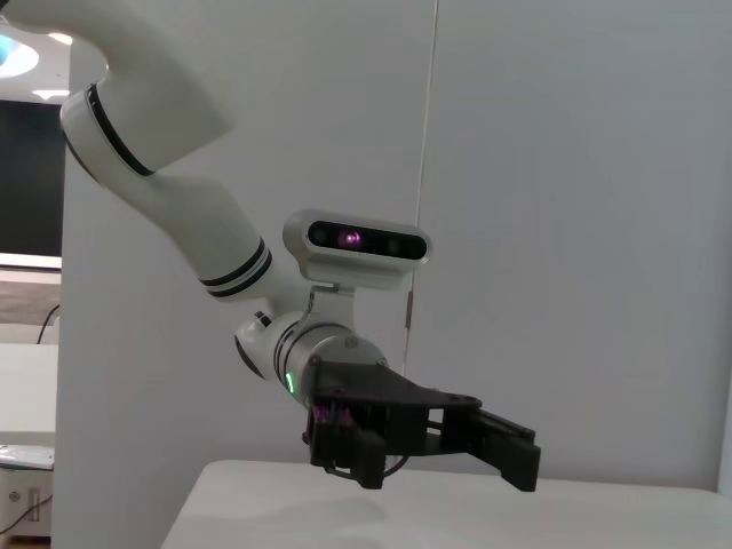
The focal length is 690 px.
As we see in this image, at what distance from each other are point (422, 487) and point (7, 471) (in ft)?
4.631

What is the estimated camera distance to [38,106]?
503.8 centimetres

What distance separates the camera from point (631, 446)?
816 millimetres

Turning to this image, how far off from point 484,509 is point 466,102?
432mm

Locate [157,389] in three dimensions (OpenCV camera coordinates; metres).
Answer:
(-0.241, 0.125, 0.777)

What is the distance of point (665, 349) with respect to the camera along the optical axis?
0.808 m

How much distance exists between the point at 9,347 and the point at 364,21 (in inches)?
34.20

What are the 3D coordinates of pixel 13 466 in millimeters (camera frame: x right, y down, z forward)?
(-898, 471, 1741)

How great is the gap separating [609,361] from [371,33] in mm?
456

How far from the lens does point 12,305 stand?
4.071 m

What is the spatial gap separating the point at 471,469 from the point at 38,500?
1.399 meters

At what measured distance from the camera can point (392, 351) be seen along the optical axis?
0.785m

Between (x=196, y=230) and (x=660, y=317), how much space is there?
1.828ft

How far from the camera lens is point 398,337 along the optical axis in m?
0.784

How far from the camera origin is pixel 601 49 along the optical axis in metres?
0.766

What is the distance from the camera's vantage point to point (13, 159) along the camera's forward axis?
16.612ft

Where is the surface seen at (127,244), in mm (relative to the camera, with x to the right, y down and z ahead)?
(-268, -36, 758)

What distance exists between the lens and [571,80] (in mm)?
768
